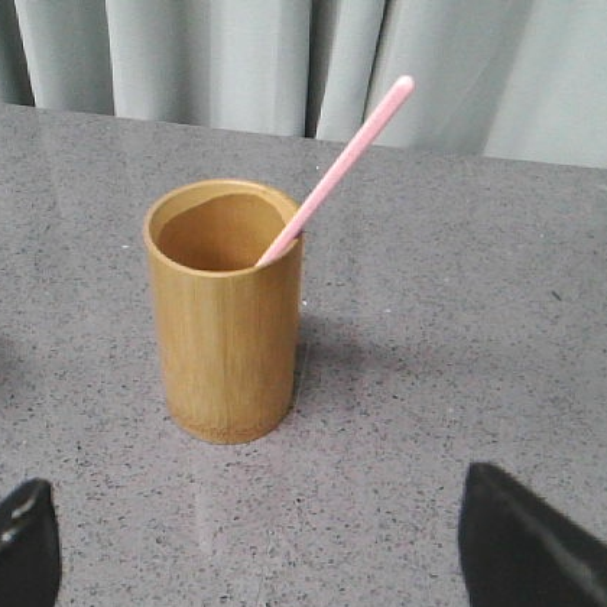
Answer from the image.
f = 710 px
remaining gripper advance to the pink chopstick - 198 mm
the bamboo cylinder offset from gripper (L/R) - left by 19 mm
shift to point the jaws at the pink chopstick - right by 53 mm and up by 61 mm
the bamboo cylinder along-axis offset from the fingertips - 219 mm
